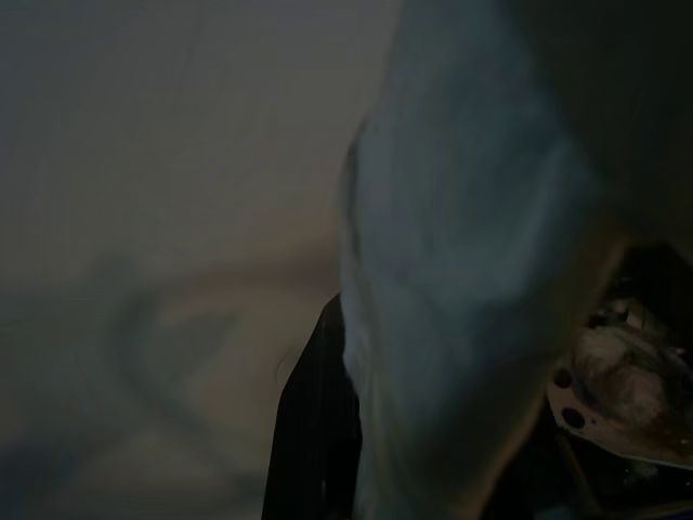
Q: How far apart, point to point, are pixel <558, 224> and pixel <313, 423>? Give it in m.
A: 0.06 m.
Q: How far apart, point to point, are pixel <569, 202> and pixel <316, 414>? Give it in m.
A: 0.06 m.
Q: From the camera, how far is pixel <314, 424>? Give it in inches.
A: 3 in.
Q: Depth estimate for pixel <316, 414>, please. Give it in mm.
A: 69 mm.
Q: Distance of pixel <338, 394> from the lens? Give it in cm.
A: 7 cm.
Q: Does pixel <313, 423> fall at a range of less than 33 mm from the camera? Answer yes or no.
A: No.
